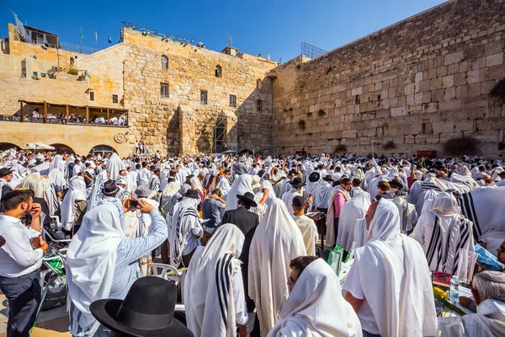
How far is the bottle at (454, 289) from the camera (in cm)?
236.1
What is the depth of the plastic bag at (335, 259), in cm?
267.2
